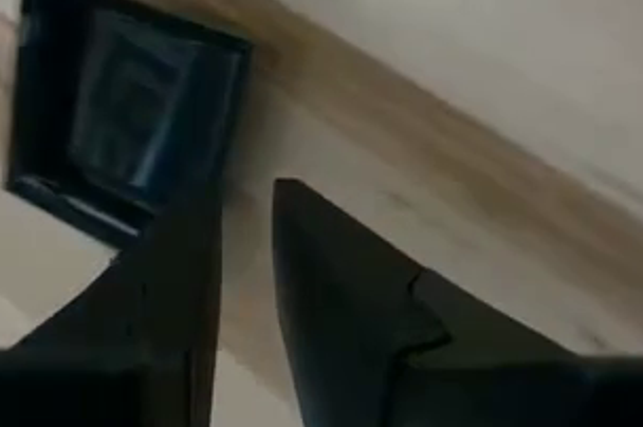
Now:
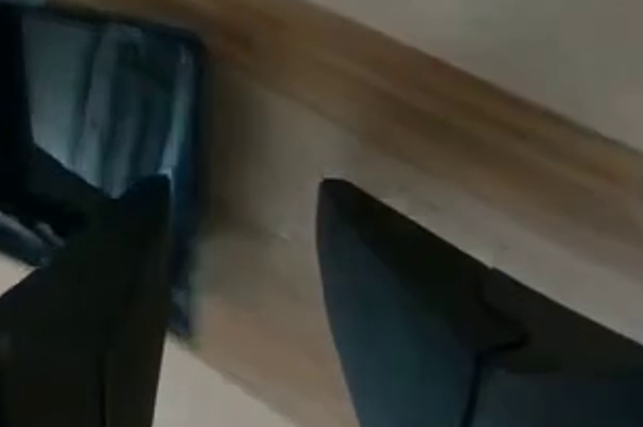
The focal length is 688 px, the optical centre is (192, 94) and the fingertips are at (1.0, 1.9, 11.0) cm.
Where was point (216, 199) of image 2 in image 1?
[231, 179]
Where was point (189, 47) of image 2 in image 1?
[238, 54]
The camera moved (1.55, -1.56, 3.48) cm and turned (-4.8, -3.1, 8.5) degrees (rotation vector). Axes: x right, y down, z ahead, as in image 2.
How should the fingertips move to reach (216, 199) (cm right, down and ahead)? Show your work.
Match in image 1: (231, 179)
Lens distortion: small
Without the rotation = (231, 179) rotated by (4.8, 3.1, -8.5) degrees = (276, 112)
Parallax in y = 112 - 199 = -87 px
Pixels from centre = 112 - 94 = 18 px
Depth = (focal length · move down - pixels from centre · move ahead) / parallax = (688 · (-1.56) - 18 · 3.48) / (-87) = (-1073.28 - 62.64) / (-87) = -1135.92 / (-87) = 13.1 cm
Right of the camera = (x - centre x) · depth / focal length = (216 - 192) · 13.1 / 688 = 0.5 cm
Down from the camera = (y - centre y) · depth / focal length = (199 - 94) · 13.1 / 688 = 2.0 cm
From the fingertips = (right, down, depth) - fingertips = (0.5, 2.0, 13.1) - (1.0, 1.9, 11.0) = (-0.5, 0.1, 2.1) cm
Would closing now pinch that exact spot? no
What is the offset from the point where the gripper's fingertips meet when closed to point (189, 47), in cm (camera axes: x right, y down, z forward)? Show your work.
Match in image 1: (238, 54)
Lens distortion: small
Without the rotation = (238, 54) rotated by (4.8, 3.1, -8.5) degrees = (265, -14)
Parallax in x = 265 - 189 = 76 px
Pixels from centre = 265 - 192 = 73 px
Depth = (focal length · move right - pixels from centre · move ahead) / parallax = (688 · 1.55 - 73 · 3.48) / 76 = (1066.4 - 254.04) / 76 = 812.36 / 76 = 10.7 cm
Right of the camera = (x - centre x) · depth / focal length = (189 - 192) · 10.7 / 688 = 0.0 cm
Down from the camera = (y - centre y) · depth / focal length = (47 - 94) · 10.7 / 688 = -0.7 cm
From the fingertips = (right, down, depth) - fingertips = (0.0, -0.7, 10.7) - (1.0, 1.9, 11.0) = (-1.0, -2.6, -0.3) cm
Would closing now pinch that exact spot? no
